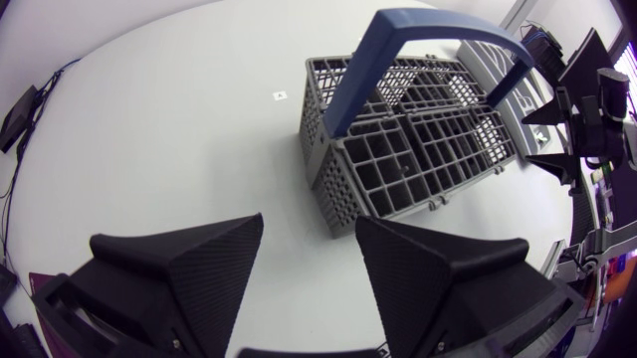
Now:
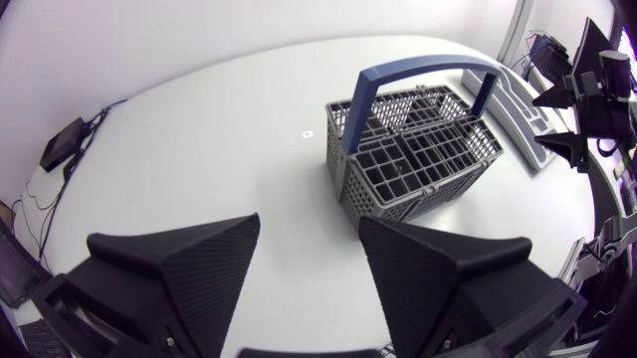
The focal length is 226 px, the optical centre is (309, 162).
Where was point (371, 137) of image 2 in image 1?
[368, 115]
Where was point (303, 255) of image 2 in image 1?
[268, 254]
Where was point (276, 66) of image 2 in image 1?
[248, 13]
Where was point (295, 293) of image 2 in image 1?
[260, 300]
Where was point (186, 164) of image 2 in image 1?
[133, 133]
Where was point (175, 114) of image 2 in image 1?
[127, 71]
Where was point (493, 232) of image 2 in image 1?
[481, 231]
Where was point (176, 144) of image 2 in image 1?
[124, 108]
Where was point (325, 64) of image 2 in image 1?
[307, 15]
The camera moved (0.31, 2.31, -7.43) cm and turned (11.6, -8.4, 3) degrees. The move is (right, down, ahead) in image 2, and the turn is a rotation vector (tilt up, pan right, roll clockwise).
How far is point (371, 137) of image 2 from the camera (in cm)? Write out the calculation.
Same point in image 1: (368, 115)
Lens distortion: small
Corrected for the turn = (368, 115) rotated by (-11.6, 8.4, -3) degrees = (402, 156)
Shift in x = 402 - 371 = 31 px
Pixels from centre = 402 - 309 = 93 px
Depth = (focal length * move right - pixels from centre * move ahead) / shift = (226 * 0.31 - 93 * (-7.43)) / 31 = (70.06 - (-690.99)) / 31 = 761.05 / 31 = 24.5 cm
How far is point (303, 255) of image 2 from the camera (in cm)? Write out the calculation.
Same point in image 1: (268, 254)
Lens distortion: too large to triangulate
Depth: about 28.0 cm
